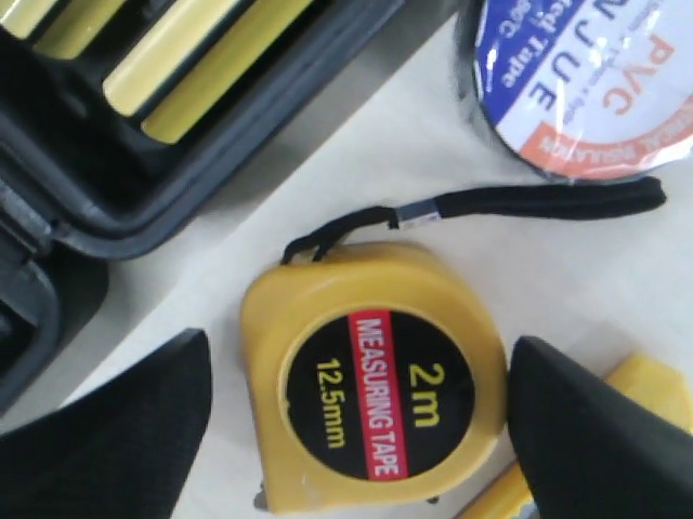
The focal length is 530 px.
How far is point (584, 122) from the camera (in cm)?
10.3
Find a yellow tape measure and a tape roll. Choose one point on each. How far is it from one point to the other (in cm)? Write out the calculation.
Yellow tape measure: pixel (374, 380), depth ≈ 11.4 cm
Tape roll: pixel (584, 87), depth ≈ 10.2 cm
Offset in the image plane ≈ 7.1 cm
Depth offset = 11.4 - 10.2 = 1.2 cm
Straight-line distance = √(offset in the image plane² + depth offset²) = √(7.1² + 1.2²) = 7.2 cm
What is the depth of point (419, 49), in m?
0.117
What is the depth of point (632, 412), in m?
0.085
